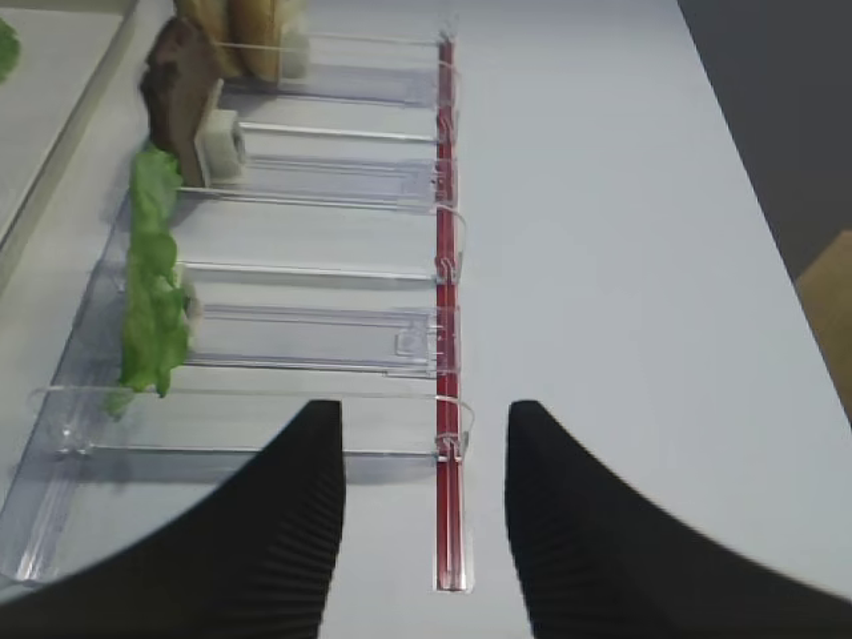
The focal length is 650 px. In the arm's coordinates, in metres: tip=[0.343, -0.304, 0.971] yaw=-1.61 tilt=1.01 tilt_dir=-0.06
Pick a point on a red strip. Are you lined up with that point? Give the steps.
Red strip: pixel (450, 535)
Where the gripper would land if lowered vertically: (408, 612)
Gap right in the picture ≈ 0.017 m
Gap up in the picture ≈ 0.030 m
Picture right, in the arm's axes = (cos(yaw), sin(yaw)) = (cos(-1.61), sin(-1.61)) = (-0.039, -0.999)
Picture up, in the arm's axes = (-sin(yaw), cos(yaw)) = (0.999, -0.039)
Move = gap right × picture right + gap up × picture up = 0.017 × (-0.039, -0.999) + 0.030 × (0.999, -0.039) = (0.029, -0.018) m
Goal = tip + move = (0.343, -0.304) + (0.029, -0.018) = (0.372, -0.322) m
Distance to move = √(0.029² + (-0.018)²) = 0.034 m
Lined up (within 0.02 m)? 0.034 ≥ 0.02, so no
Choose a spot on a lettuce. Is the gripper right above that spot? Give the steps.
Lettuce: pixel (155, 333)
Where the gripper would land if lowered vertically: (408, 612)
Gap right in the picture ≈ -0.098 m
Gap up in the picture ≈ 0.081 m
Picture right, in the arm's axes = (cos(yaw), sin(yaw)) = (cos(-1.61), sin(-1.61)) = (-0.039, -0.999)
Picture up, in the arm's axes = (-sin(yaw), cos(yaw)) = (0.999, -0.039)
Move = gap right × picture right + gap up × picture up = -0.098 × (-0.039, -0.999) + 0.081 × (0.999, -0.039) = (0.085, 0.095) m
Goal = tip + move = (0.343, -0.304) + (0.085, 0.095) = (0.428, -0.209) m
Distance to move = √(0.085² + 0.095²) = 0.127 m
Lined up (within 0.02 m)? 0.127 ≥ 0.02, so no
